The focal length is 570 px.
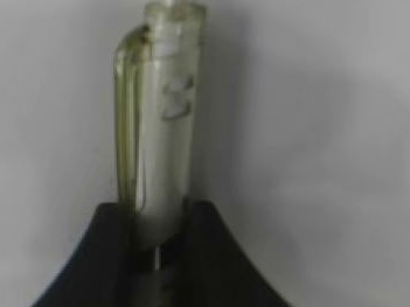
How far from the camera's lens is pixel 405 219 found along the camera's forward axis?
0.123 m

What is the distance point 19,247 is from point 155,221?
0.039 metres

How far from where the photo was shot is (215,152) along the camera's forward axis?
116 mm

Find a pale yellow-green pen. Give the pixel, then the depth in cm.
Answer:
(167, 98), 9.8 cm

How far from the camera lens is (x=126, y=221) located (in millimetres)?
108

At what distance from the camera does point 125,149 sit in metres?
0.102

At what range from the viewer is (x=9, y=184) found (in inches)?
4.69

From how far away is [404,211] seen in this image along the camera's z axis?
122mm

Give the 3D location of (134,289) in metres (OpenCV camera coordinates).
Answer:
(-0.013, 0.026, 0.111)

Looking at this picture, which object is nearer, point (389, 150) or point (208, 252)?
point (208, 252)

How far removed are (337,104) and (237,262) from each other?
0.038m

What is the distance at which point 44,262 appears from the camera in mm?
128

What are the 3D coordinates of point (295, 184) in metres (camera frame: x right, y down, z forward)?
(0.018, 0.006, 0.119)

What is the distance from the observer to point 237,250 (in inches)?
3.86

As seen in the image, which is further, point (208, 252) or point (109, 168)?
point (109, 168)
